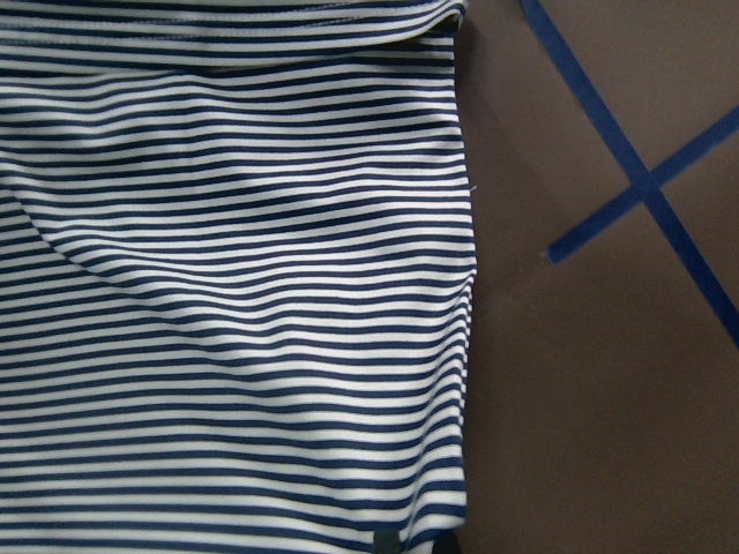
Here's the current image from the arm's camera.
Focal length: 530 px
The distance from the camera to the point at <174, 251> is 0.249 m.
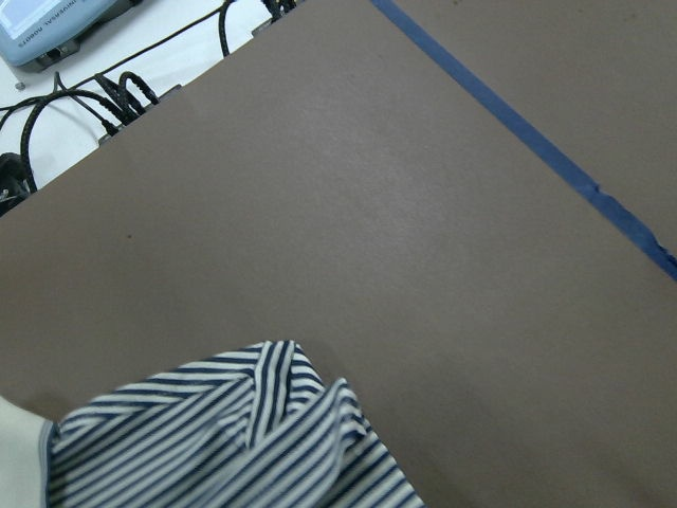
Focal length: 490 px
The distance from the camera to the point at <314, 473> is 0.210 m.
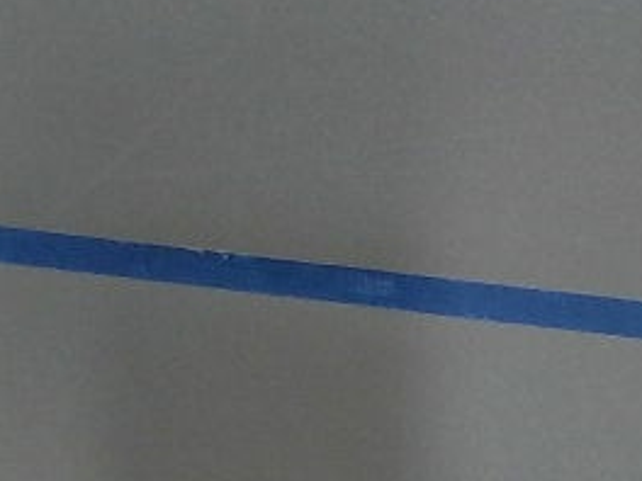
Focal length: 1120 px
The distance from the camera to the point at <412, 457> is 0.304 m.
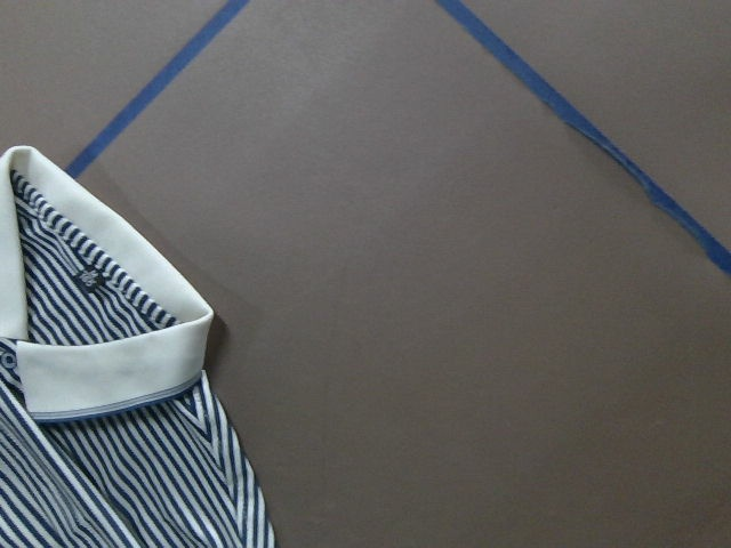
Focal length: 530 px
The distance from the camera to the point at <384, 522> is 0.292 m.
